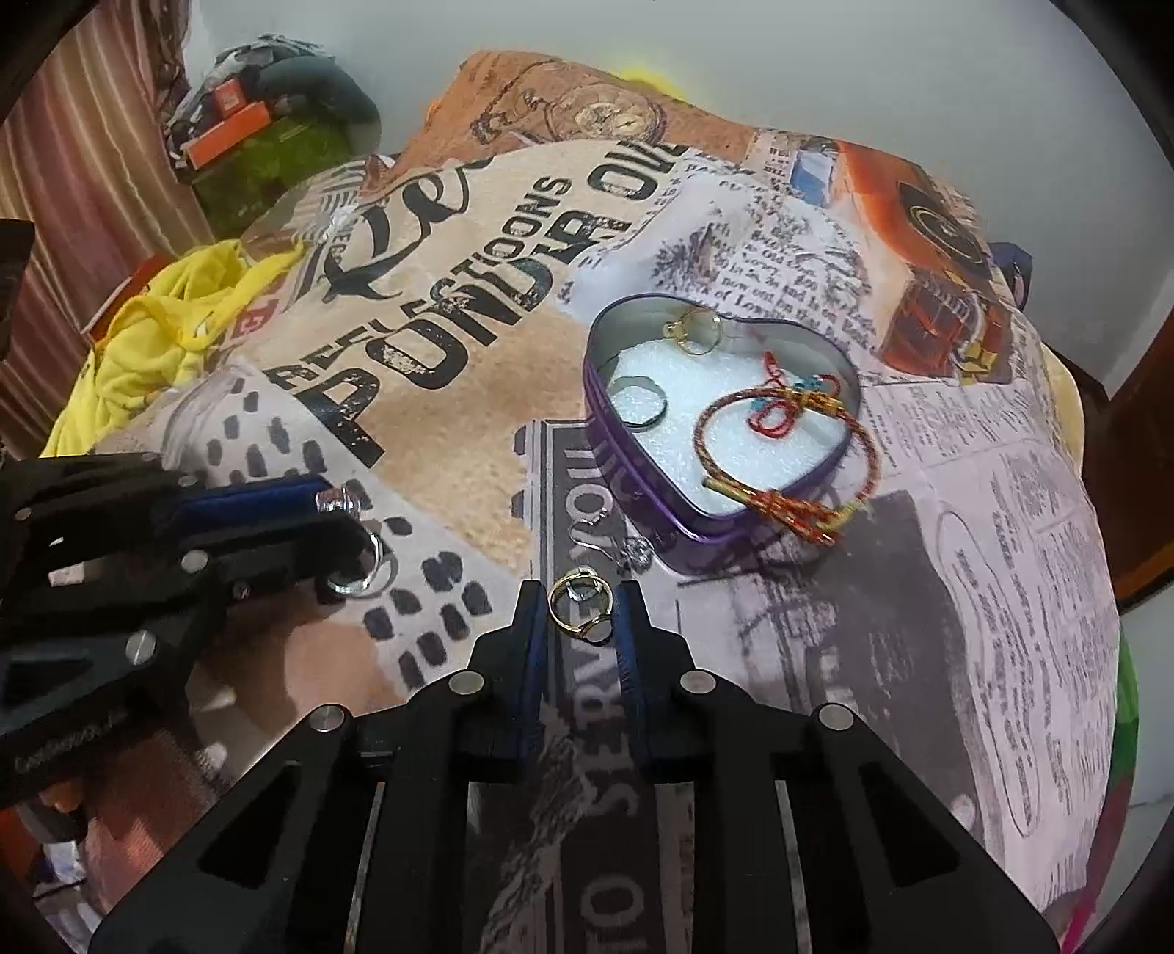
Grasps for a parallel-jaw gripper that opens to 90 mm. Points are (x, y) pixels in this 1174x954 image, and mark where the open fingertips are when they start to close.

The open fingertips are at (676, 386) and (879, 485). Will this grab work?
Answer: Yes

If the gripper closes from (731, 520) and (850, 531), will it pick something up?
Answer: No

